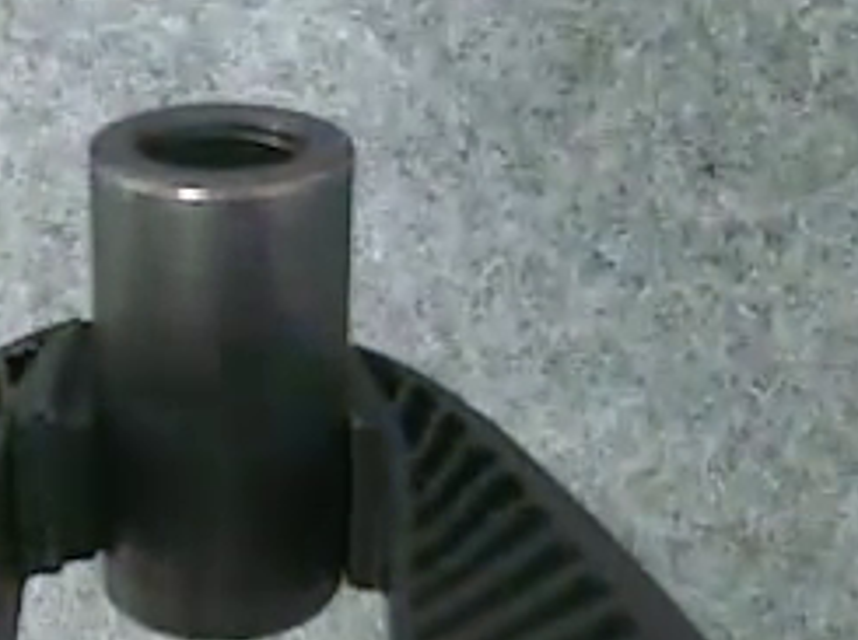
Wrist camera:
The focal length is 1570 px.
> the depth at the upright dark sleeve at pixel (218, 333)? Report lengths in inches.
Approx. 4.6 inches.
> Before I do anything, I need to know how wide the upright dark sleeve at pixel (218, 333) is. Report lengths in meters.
Approx. 0.019 meters.
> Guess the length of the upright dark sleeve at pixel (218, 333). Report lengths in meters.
Approx. 0.043 meters.
